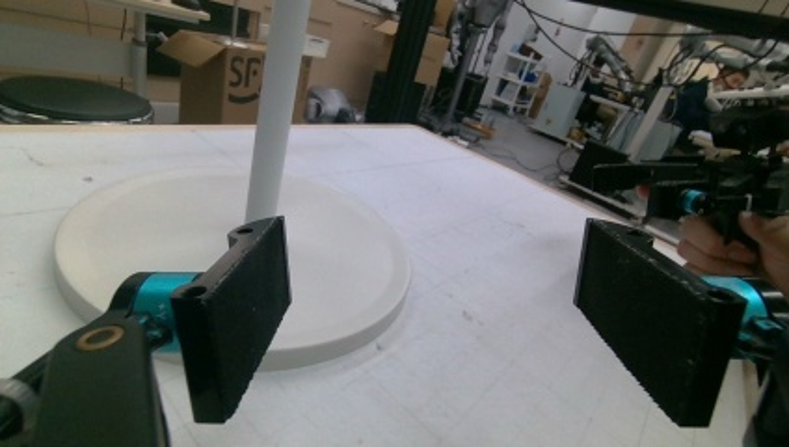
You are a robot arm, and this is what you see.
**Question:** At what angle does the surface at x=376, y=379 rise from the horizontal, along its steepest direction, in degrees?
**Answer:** ~0 deg

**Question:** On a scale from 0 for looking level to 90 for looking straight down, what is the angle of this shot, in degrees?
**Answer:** ~26 deg

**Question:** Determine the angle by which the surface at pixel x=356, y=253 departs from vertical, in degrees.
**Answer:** ~90 deg

